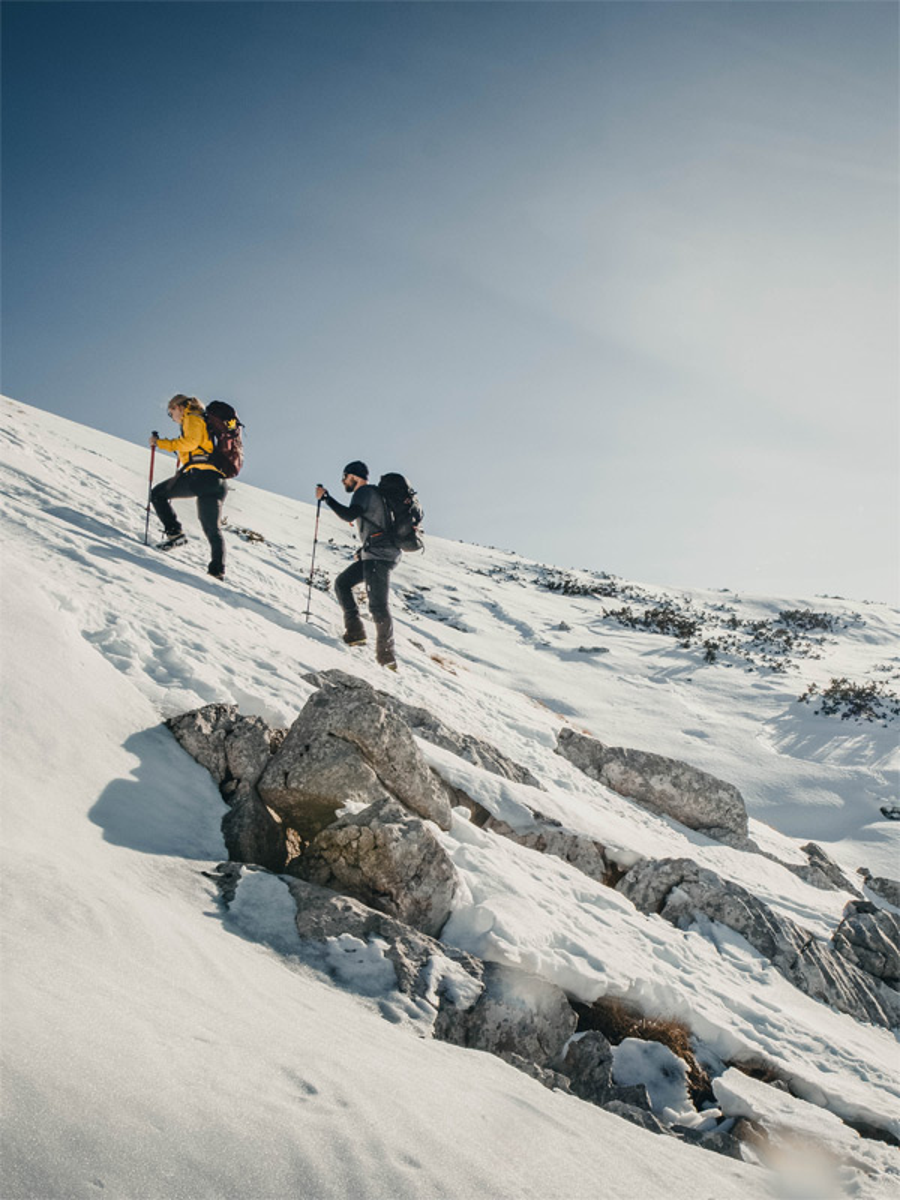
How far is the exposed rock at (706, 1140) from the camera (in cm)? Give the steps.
Edge pixels: (670, 1127), (741, 1150)
Real span ≈ 36.9 cm
Apparent span = √((741 - 670)² + (1150 - 1127)²) = 75 px
Focal length ≈ 620 px
Depth = focal length × real span / apparent span = 620 × 36.9 / 75 = 305.0 cm
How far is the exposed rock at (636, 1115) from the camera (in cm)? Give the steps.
Edge pixels: (603, 1106), (670, 1132)
Real span ≈ 35.3 cm
Apparent span = √((670 - 603)² + (1132 - 1106)²) = 72 px
Depth = focal length × real span / apparent span = 620 × 35.3 / 72 = 304.0 cm
